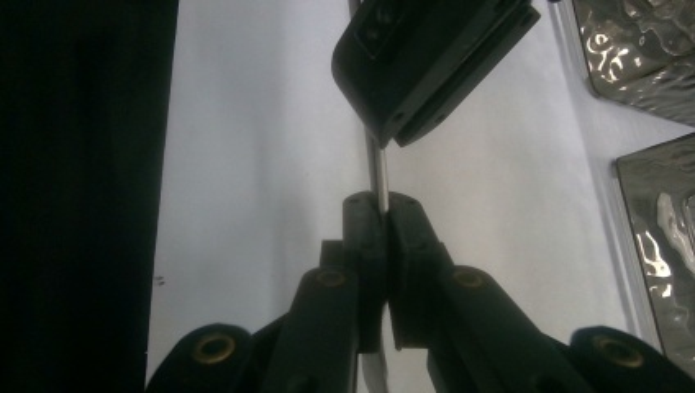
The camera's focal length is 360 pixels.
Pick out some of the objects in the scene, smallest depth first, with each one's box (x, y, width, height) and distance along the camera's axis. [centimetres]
- clear plastic container: [616, 136, 79, 241], 21.1 cm
- clear plastic container: [566, 0, 129, 126], 22.1 cm

